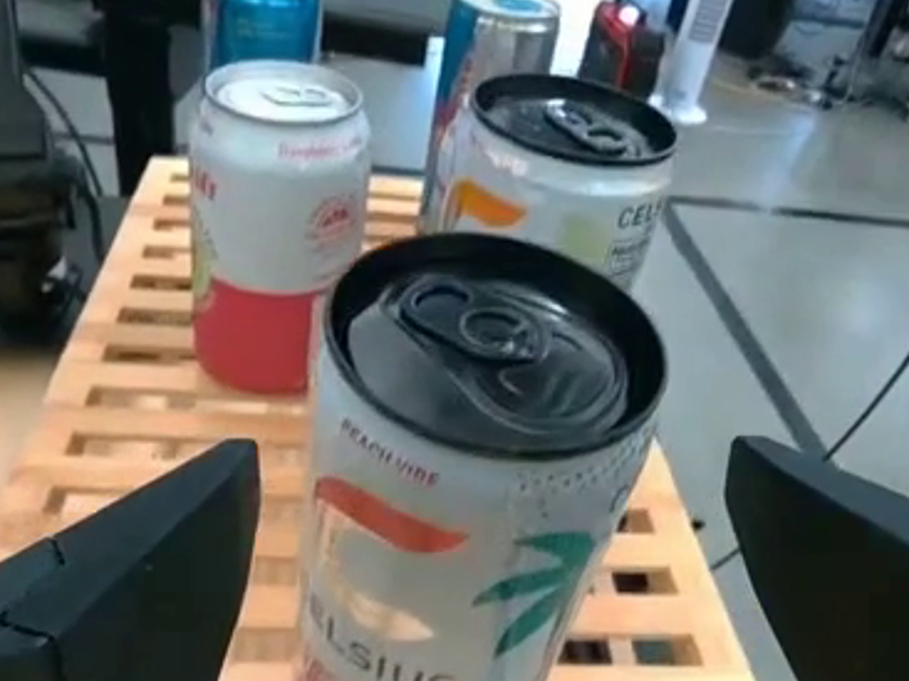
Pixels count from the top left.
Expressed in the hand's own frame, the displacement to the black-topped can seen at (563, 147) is 2 cm to the right, 3 cm up and 10 cm forward.
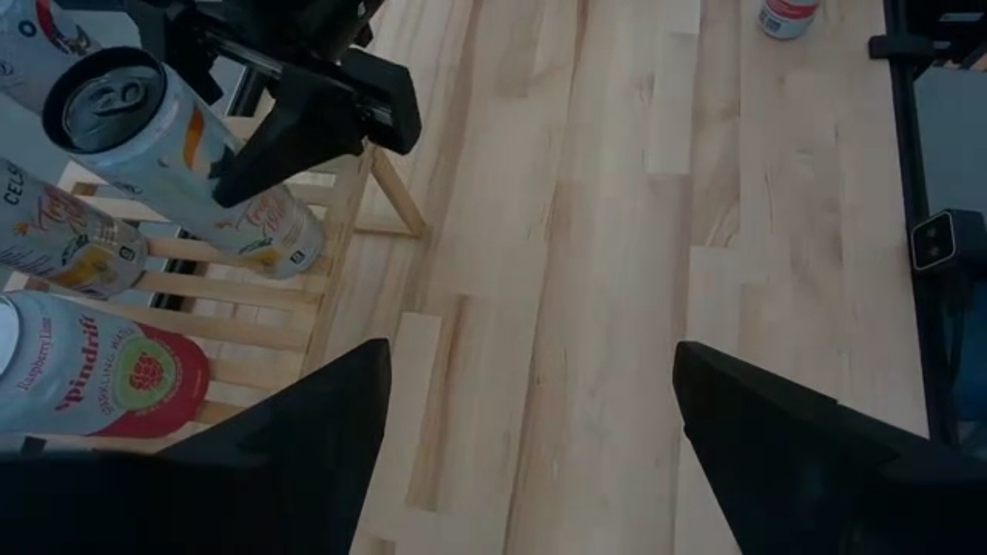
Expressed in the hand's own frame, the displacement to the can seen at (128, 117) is 16 cm to the left, 5 cm up and 12 cm forward.
